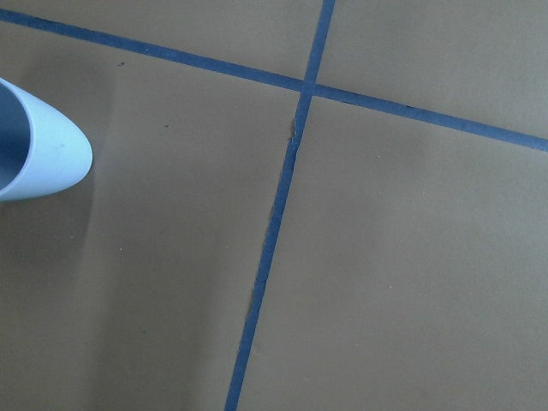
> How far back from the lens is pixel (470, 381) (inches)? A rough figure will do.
13 inches.
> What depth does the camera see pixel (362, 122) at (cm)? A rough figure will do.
34 centimeters.
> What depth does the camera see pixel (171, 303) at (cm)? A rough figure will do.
34 centimeters.
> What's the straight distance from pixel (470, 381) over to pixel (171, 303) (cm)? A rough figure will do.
27 centimeters.
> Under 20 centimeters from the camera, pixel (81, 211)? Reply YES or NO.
NO.
